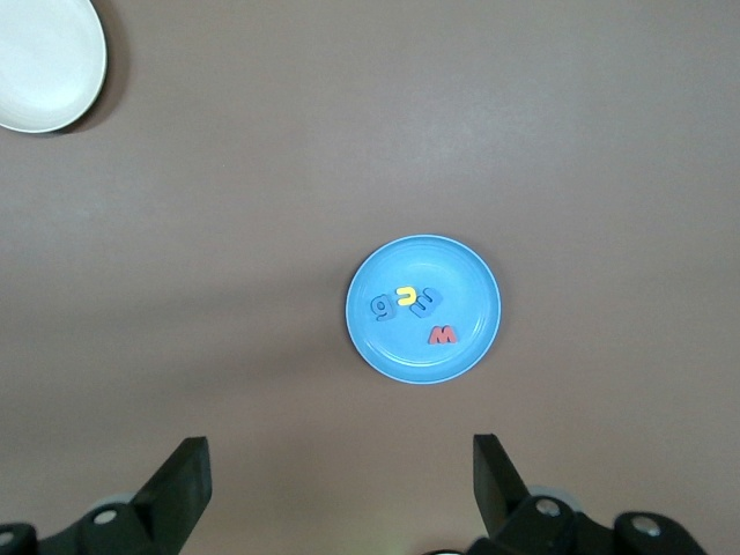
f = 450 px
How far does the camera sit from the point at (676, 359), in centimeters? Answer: 59.9cm.
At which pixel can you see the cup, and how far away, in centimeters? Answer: No cup in view.
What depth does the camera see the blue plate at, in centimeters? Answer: 58.5cm.
